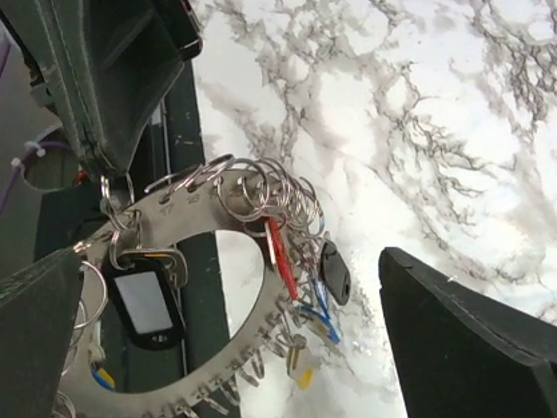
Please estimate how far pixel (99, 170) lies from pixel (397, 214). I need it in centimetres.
Looks like 31.2 cm.
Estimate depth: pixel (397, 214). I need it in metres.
Roughly 0.427 m.
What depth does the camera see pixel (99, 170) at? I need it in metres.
0.153 m.
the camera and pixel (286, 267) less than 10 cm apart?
Nope
